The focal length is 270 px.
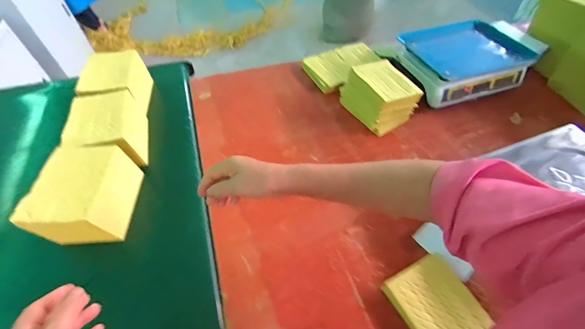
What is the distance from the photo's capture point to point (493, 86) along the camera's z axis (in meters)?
0.791

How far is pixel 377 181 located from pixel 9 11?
6.638 feet

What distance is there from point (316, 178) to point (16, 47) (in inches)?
72.00

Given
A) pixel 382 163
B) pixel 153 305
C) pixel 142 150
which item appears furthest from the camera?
pixel 142 150

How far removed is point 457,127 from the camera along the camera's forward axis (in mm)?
740

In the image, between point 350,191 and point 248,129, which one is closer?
point 350,191

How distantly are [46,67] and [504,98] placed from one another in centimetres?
225.3

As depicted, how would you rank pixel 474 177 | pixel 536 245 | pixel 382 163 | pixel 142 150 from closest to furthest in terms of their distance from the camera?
pixel 536 245, pixel 474 177, pixel 382 163, pixel 142 150

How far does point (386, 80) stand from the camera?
72.5 centimetres

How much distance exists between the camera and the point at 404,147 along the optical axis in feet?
2.282

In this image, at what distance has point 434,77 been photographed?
0.729m

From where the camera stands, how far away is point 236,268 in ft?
1.689

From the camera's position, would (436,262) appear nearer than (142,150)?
Yes

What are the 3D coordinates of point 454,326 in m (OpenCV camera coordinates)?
(0.260, 0.260, 0.440)

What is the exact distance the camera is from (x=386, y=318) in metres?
0.469

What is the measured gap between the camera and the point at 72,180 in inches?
18.76

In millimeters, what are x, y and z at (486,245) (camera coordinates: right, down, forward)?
(198, 83, 280)

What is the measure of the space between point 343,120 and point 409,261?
0.395m

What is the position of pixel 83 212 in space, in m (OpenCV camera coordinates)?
(-0.357, 0.082, 0.469)

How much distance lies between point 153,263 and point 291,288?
288mm

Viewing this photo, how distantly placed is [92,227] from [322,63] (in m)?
0.726

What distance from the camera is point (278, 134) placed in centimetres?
72.6

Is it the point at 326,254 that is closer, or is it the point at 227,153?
the point at 326,254
